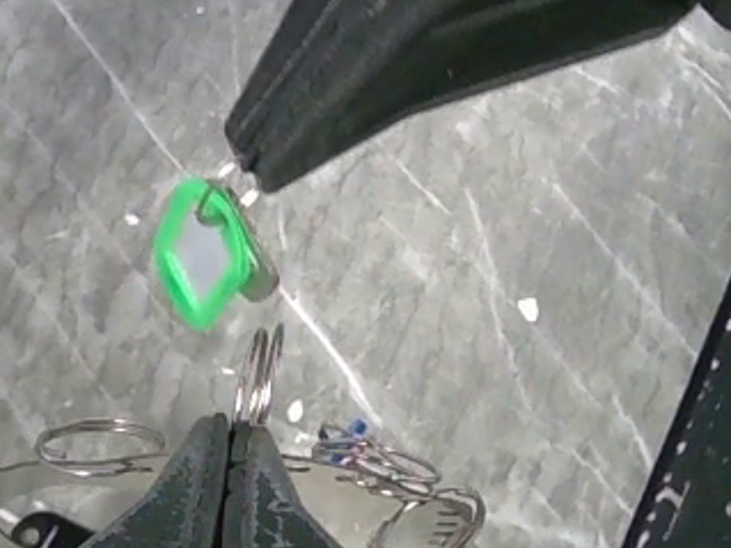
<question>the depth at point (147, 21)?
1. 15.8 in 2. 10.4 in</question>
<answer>1</answer>
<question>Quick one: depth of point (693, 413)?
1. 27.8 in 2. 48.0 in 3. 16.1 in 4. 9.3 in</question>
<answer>3</answer>
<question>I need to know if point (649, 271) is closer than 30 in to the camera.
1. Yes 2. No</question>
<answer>1</answer>
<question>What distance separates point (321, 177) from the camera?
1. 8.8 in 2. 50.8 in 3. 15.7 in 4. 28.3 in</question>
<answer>3</answer>
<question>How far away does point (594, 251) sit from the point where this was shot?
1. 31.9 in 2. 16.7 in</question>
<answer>2</answer>
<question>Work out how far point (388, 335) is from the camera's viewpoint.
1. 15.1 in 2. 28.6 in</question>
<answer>1</answer>
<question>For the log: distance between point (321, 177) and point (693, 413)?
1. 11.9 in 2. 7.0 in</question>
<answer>2</answer>
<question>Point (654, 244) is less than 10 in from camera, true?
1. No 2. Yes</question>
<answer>1</answer>
